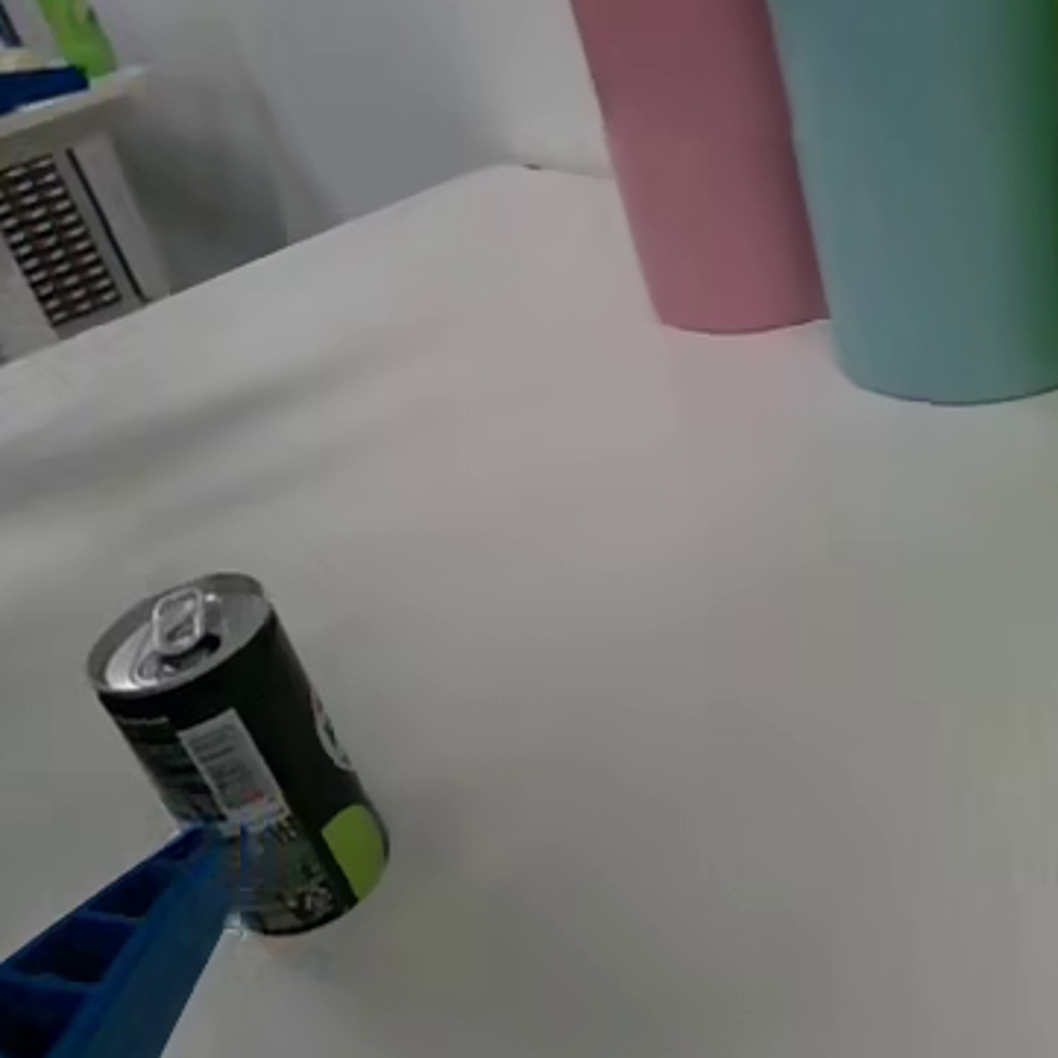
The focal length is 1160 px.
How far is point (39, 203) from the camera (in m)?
3.220
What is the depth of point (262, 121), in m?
1.754
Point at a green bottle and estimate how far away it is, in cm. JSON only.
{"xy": [65, 1], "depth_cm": 160.2}
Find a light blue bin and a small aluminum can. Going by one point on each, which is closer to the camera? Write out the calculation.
Light blue bin: at (930, 104), depth ≈ 46.7 cm
Small aluminum can: at (244, 751), depth ≈ 31.9 cm
Depths: 31.9 < 46.7
Closer: small aluminum can
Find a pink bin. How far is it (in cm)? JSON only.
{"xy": [696, 104], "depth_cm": 59.3}
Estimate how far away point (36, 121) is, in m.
1.540
